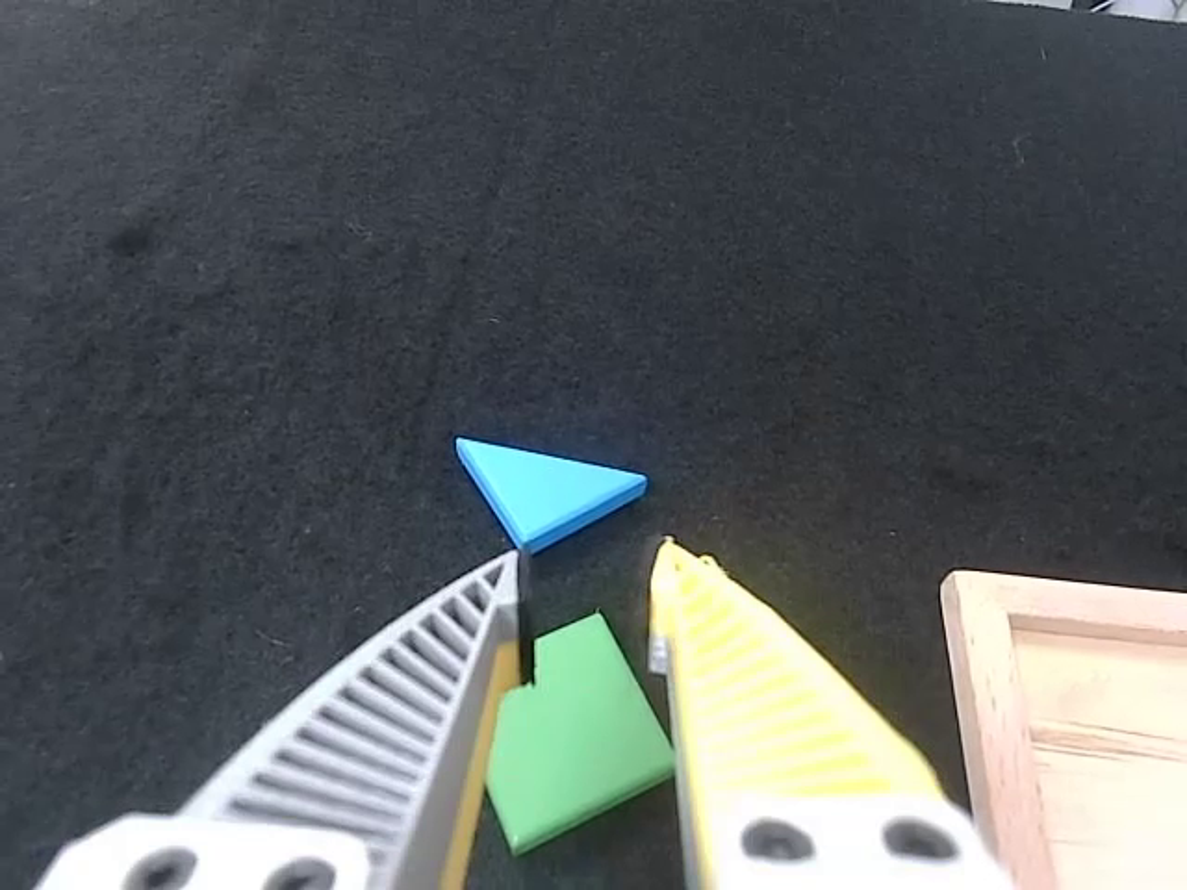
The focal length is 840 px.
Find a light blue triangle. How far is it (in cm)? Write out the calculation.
Position in the image: (551, 490)
Edges: (533, 556), (553, 456)
Apparent span = √((553 − 533)² + (556 − 456)²) = 102 px
True span ≈ 2.1 cm
Distance = focal length × true span / apparent span = 840 × 2.1 / 102 = 17.3 cm
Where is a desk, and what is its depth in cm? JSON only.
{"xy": [280, 223], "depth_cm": 22.6}
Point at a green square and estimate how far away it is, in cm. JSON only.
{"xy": [577, 744], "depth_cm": 14.2}
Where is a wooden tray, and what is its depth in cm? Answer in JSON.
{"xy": [982, 705], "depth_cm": 14.9}
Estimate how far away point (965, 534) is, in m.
0.178
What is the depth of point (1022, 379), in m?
0.203
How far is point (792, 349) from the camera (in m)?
0.205
